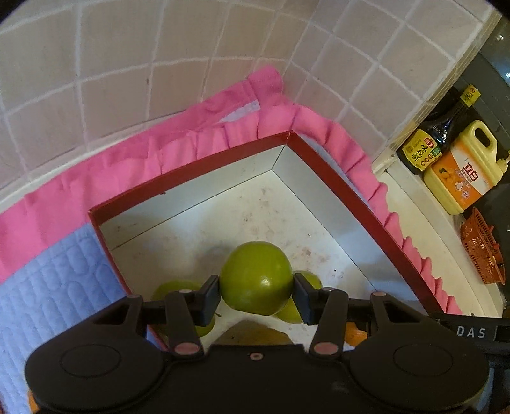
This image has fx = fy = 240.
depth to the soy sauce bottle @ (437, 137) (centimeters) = 38
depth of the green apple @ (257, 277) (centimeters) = 13
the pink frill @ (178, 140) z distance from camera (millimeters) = 236
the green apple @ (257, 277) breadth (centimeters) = 4
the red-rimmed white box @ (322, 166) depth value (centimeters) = 24
